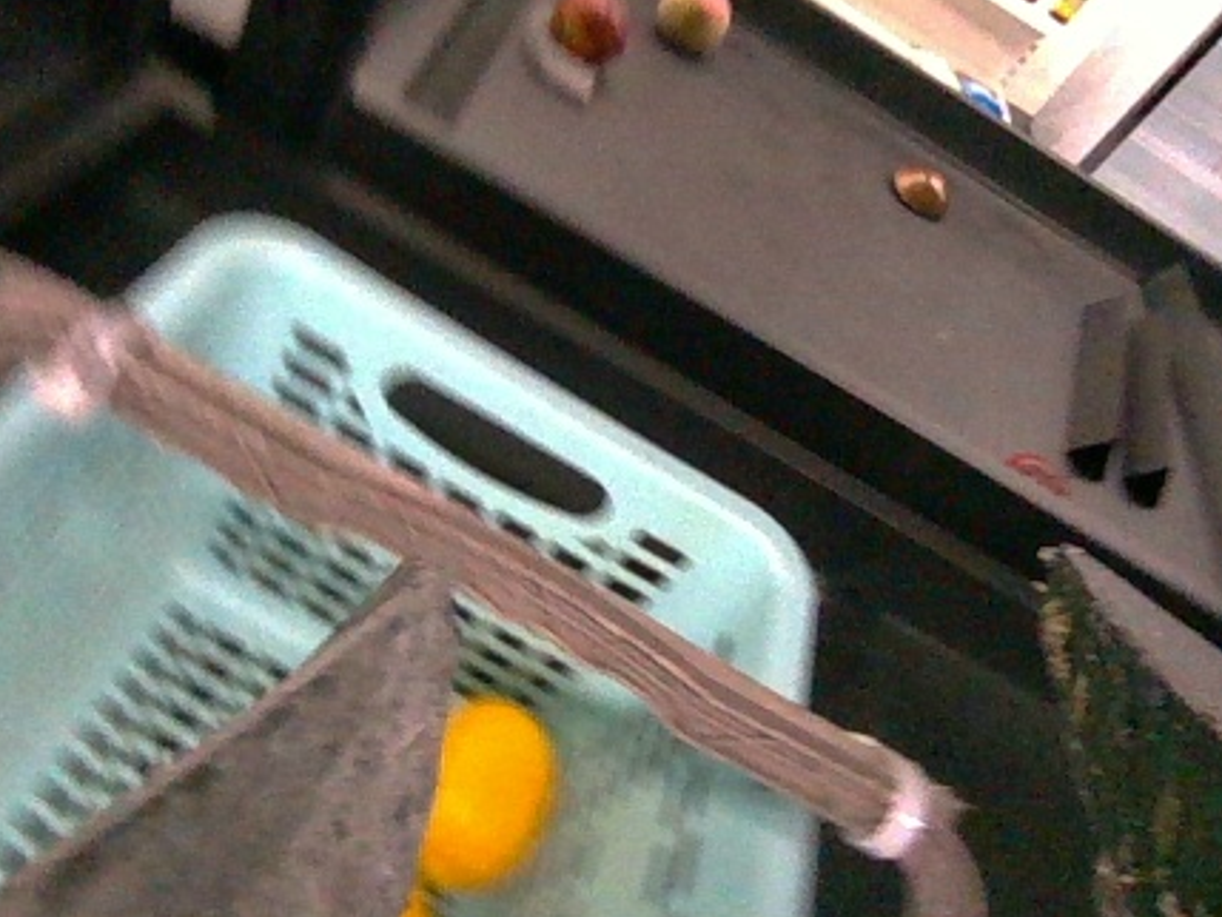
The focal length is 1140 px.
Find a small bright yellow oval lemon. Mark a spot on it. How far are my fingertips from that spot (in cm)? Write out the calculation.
Where the fingertips would meet: pixel (740, 552), depth ≈ 10.2 cm
Small bright yellow oval lemon: pixel (497, 778), depth ≈ 48.6 cm
Ahead = object depth − fingertip depth = 48.6 − 10.2 = 38.4 cm
Right of the fingertips ≈ -6.5 cm
Down from the fingertips ≈ 16.7 cm
Distance = √(ahead² + right² + down²) = √(38.4² + (-6.5)² + 16.7²) = 42.4 cm
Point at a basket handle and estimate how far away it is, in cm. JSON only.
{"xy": [98, 357], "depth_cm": 22.2}
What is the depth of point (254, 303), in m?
0.43
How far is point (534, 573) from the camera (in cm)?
24.6
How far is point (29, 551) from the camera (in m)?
0.36
